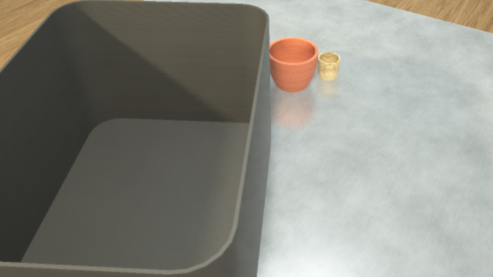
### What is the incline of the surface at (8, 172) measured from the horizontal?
90 degrees

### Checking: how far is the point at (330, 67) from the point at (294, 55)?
6 cm

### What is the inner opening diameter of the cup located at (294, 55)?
7 cm

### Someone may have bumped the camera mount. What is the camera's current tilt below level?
42 degrees

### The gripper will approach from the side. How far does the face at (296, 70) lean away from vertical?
3 degrees

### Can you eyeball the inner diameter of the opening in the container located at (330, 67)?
3 cm

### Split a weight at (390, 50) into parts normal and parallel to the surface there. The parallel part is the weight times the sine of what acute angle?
0 degrees

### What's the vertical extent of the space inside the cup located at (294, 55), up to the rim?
5 cm

